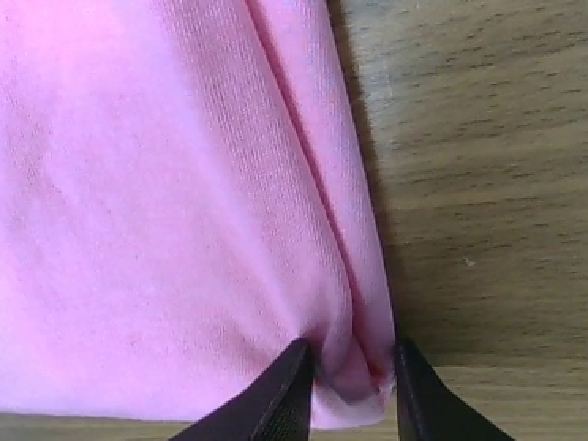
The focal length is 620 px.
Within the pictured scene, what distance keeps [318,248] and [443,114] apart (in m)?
0.04

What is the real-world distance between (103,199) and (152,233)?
0.041ft

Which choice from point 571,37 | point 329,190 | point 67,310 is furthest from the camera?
point 67,310

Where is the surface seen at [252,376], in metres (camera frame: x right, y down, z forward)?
(-0.010, 0.038, 0.150)

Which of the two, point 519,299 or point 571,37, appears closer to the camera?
point 571,37

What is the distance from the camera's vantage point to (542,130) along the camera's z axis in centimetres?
10.4

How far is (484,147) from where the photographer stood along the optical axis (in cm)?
11.0

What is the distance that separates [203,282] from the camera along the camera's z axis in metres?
0.14

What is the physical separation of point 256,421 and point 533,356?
0.228ft

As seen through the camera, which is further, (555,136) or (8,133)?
(8,133)

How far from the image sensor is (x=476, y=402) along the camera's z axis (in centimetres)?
14.6

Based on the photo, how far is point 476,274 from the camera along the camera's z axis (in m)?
0.12

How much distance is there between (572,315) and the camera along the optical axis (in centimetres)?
12.2

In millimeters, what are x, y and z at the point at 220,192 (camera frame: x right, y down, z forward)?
(-14, -5, 124)

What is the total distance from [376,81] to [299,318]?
0.05m

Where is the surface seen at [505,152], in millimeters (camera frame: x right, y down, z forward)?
(38, -12, 108)

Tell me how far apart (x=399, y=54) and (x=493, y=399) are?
86 millimetres

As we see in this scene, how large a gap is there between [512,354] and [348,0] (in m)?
0.08

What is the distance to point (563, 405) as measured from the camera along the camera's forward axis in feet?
0.45

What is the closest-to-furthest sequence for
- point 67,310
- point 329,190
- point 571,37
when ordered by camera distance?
point 571,37, point 329,190, point 67,310

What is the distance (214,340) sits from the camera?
149mm

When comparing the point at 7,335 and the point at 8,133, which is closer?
the point at 8,133

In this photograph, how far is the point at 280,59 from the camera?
0.11 meters
